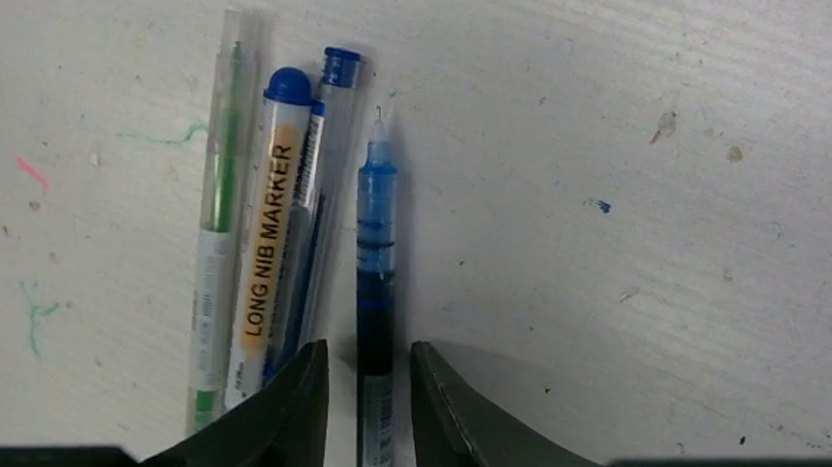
Along the direction of approach, how far does the pen located at (377,175) lie ahead of the tips?
17 mm in the pointing direction.
Tool tip moves 20 mm along its heading. Still short of the blue cap located at (340,69) afterwards? Write 1 for yes and 0 for no.
1
Is the gripper's aim off the pen located at (377,175) by no more than 20 mm? Write 1 for yes and 0 for no.
0
side-to-side offset of the blue cap located at (340,69) from fingertips
Approximately 6 mm to the left.
